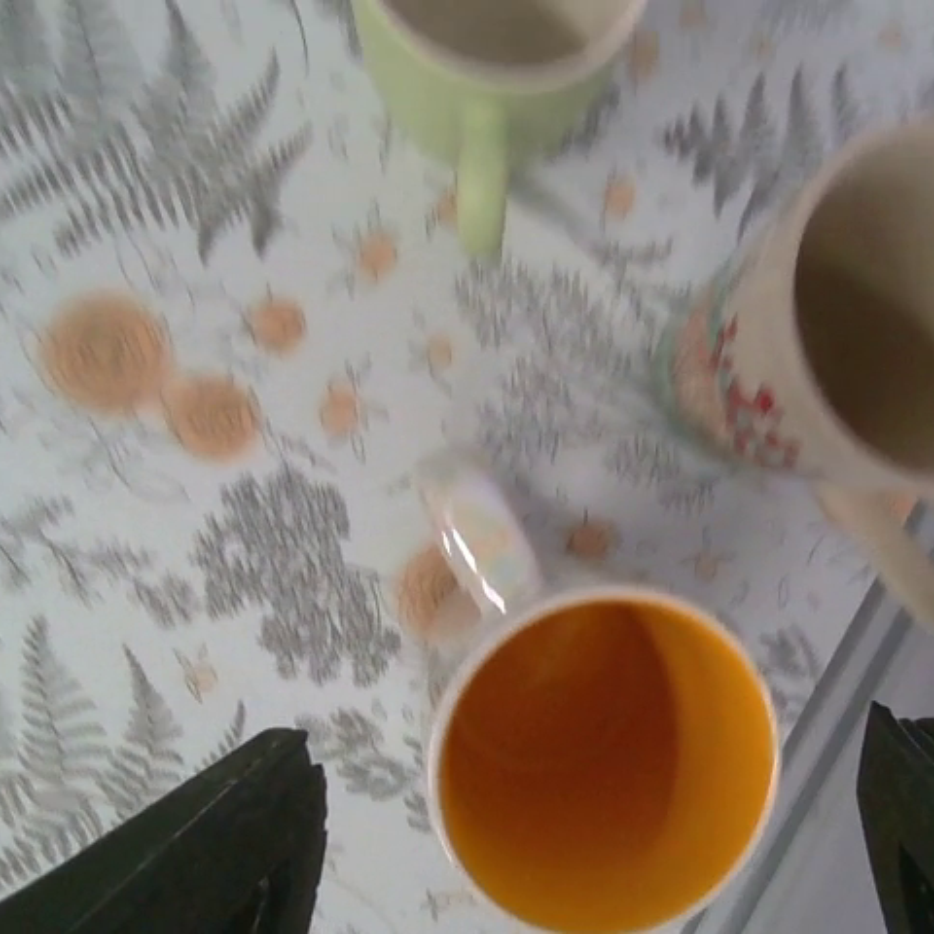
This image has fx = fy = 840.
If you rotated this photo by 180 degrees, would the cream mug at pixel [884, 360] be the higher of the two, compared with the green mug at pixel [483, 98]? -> Yes.
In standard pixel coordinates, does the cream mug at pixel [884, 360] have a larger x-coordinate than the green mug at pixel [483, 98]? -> Yes.
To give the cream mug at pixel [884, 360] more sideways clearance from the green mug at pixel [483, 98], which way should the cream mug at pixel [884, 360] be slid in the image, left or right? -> Right.
